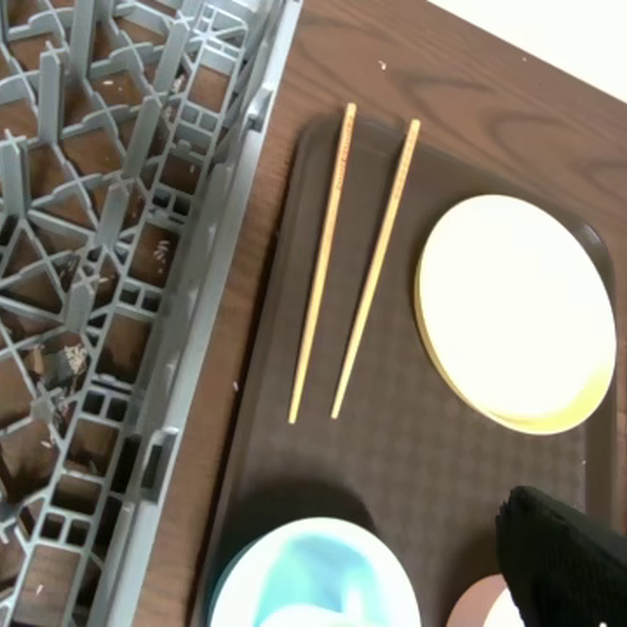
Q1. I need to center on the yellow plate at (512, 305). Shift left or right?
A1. Right.

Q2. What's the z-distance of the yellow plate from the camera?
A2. 443 mm.

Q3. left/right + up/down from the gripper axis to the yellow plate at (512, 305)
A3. Right: 217 mm and down: 117 mm.

